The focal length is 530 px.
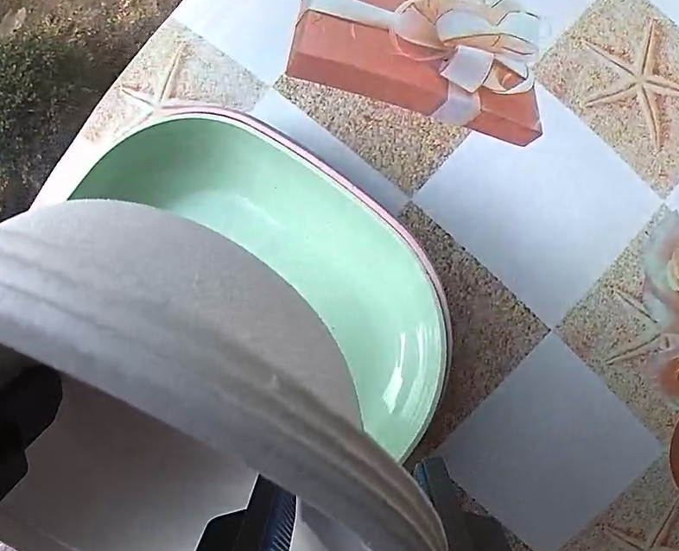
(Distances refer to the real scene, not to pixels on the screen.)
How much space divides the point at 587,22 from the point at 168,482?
21.5 cm

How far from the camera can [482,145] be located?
0.625ft

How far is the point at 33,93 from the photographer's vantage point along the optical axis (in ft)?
3.781

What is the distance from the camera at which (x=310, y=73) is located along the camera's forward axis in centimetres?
20.2

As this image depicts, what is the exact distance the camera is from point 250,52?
20.7 centimetres

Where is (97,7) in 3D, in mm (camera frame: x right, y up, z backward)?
(-596, 680, -1105)

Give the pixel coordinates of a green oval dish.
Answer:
[345, 262]

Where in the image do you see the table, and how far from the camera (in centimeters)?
(605,228), 18.1 centimeters

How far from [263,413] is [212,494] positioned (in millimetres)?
108

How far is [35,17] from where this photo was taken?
1154mm

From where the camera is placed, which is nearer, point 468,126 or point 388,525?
point 388,525

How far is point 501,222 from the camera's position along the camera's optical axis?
193mm

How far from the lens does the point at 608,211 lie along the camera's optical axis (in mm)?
179

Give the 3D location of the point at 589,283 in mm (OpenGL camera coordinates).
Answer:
(94, -2, -186)

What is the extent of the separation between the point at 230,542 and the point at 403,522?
0.031 metres

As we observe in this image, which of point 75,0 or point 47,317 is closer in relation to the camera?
point 47,317

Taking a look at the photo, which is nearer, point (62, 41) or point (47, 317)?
point (47, 317)

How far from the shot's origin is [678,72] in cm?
15.7

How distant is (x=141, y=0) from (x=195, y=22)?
1099 mm
